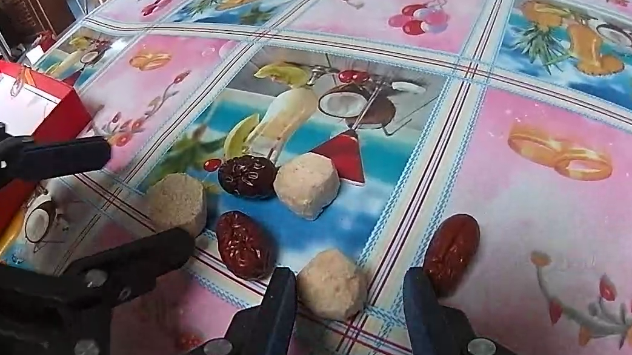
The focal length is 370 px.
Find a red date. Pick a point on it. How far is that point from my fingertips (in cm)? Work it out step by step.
Where the fingertips would meet: pixel (352, 283), depth ≈ 12.9 cm
Red date: pixel (452, 253), depth ≈ 11.9 cm
Forward = object depth − fingertip depth = 11.9 − 12.9 = -1.0 cm
Right of the fingertips ≈ 3.3 cm
Down from the fingertips ≈ -1.2 cm
Total distance = √(forward² + right² + down²) = √((-1.0)² + 3.3² + (-1.2)²) = 3.7 cm
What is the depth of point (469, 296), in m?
0.121
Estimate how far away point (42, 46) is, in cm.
224.9
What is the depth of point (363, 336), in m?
0.118
